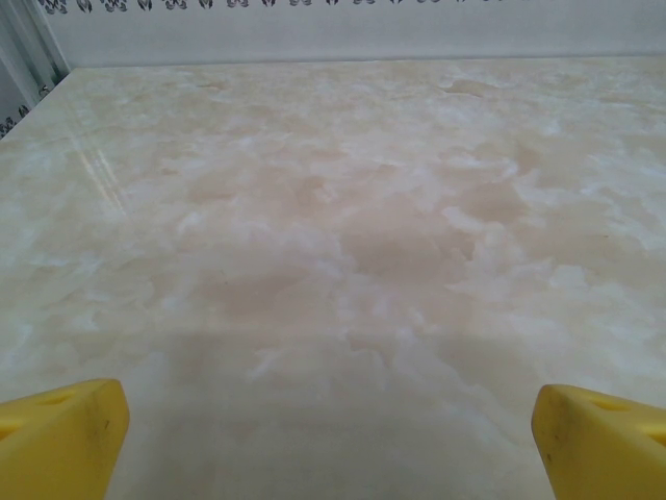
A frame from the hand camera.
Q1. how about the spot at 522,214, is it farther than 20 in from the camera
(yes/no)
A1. no

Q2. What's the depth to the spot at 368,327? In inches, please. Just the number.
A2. 7.3

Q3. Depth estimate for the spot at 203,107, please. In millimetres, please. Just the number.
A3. 336

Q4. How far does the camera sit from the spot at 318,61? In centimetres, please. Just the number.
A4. 38.8

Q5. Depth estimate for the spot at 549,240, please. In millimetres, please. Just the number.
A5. 219

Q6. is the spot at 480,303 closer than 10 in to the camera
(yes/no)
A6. yes

